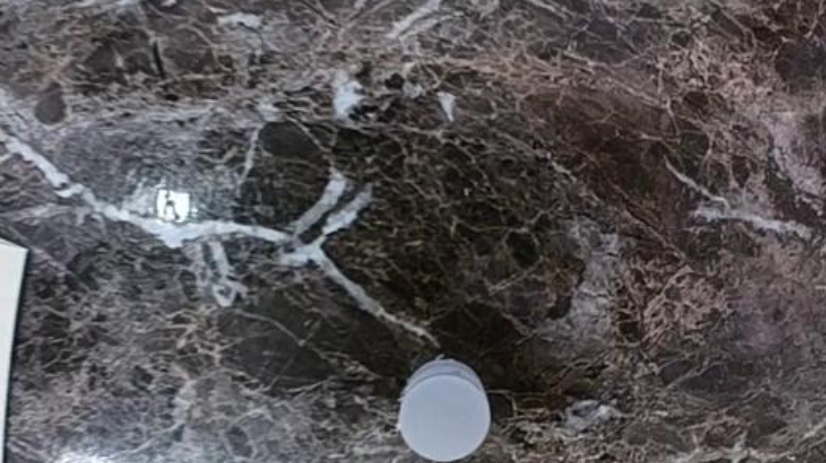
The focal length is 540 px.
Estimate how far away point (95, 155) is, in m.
0.169
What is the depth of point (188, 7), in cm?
16.7
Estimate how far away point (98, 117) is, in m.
0.169
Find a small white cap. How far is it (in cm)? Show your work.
Position in the image: (445, 410)
Opposite edges: (401, 432), (486, 390)
Apparent size = √((486 - 401)² + (432 - 390)²) = 95 px
Physical size ≈ 2.4 cm
Depth = focal length × physical size / apparent size = 540 × 2.4 / 95 = 13.6 cm
